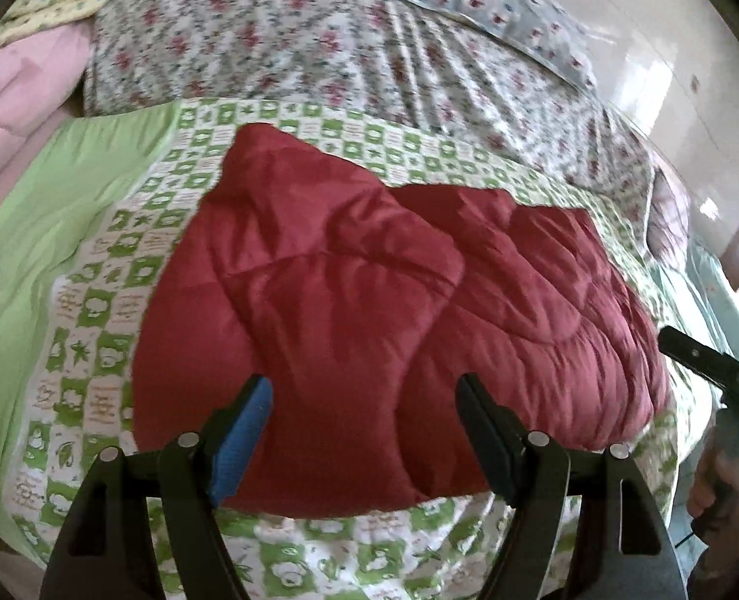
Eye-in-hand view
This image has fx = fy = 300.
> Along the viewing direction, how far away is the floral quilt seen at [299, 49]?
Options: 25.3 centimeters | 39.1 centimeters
39.1 centimeters
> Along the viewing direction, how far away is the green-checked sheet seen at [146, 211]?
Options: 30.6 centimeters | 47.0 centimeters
30.6 centimeters
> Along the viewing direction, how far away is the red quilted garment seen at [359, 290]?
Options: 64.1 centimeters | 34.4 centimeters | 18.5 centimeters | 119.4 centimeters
18.5 centimeters
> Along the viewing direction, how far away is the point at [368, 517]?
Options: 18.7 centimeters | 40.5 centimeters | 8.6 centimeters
18.7 centimeters
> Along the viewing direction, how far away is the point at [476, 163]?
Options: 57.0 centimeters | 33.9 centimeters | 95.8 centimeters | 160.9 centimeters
57.0 centimeters
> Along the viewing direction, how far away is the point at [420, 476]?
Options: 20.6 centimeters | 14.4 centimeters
14.4 centimeters
